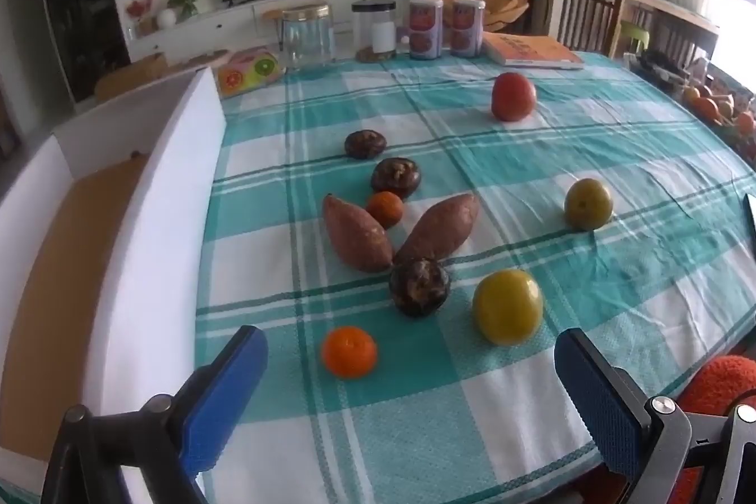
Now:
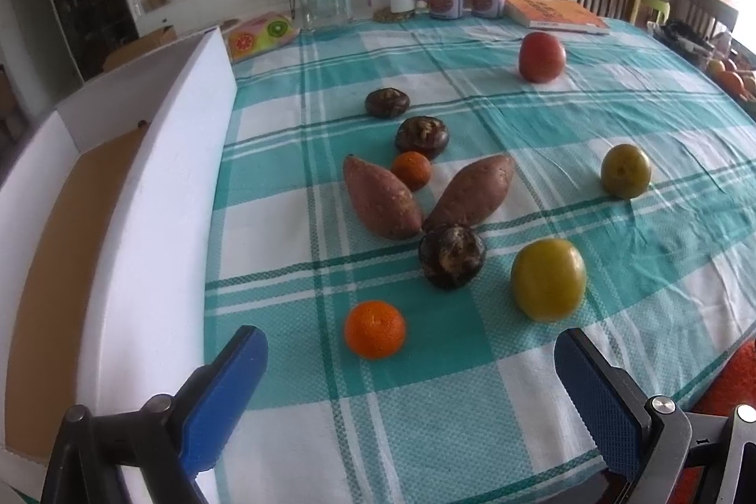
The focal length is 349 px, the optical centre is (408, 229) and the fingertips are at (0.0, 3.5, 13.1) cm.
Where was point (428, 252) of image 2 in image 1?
[397, 283]
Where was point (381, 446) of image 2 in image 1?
[355, 457]
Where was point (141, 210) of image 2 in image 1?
[140, 237]
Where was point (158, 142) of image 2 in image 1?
[156, 175]
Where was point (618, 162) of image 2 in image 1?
[579, 196]
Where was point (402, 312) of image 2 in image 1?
[373, 337]
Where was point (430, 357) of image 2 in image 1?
[399, 378]
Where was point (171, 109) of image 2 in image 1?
[167, 144]
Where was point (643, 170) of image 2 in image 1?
[605, 203]
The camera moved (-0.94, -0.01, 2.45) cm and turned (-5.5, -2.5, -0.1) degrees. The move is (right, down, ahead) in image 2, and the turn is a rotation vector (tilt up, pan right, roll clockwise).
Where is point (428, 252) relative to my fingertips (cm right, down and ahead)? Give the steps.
Same point in image 1: (397, 283)
Lens distortion: small
Without the rotation = (397, 283) rotated by (5.5, 2.5, 0.1) degrees = (412, 249)
Disparity in x = 412 - 428 = -16 px
Pixels from centre = 412 - 408 = 4 px
Depth = (focal length * move right - pixels from centre * move ahead) / disparity = (349 * (-0.94) - 4 * 2.45) / (-16) = (-328.06 - 9.8) / (-16) = -337.86 / (-16) = 21.1 cm
Right of the camera = (x - centre x) * depth / focal length = (428 - 408) * 21.1 / 349 = 1.2 cm
Down from the camera = (y - centre y) * depth / focal length = (252 - 229) * 21.1 / 349 = 1.4 cm
From the fingertips = (right, down, depth) - fingertips = (1.2, 1.4, 21.1) - (0.0, 3.5, 13.1) = (1.2, -2.1, 8.0) cm
Between the fingers? no
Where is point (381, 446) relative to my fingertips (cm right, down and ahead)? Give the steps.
Same point in image 1: (355, 457)
Lens distortion: too large to triangulate
Depth by eye ≈ 16.5 cm
Right of the camera ≈ -1.5 cm
Down from the camera ≈ 11.9 cm
From the fingertips = (right, down, depth) - fingertips = (-1.5, 11.9, 16.5) - (0.0, 3.5, 13.1) = (-1.5, 8.4, 3.4) cm
Between the fingers? no
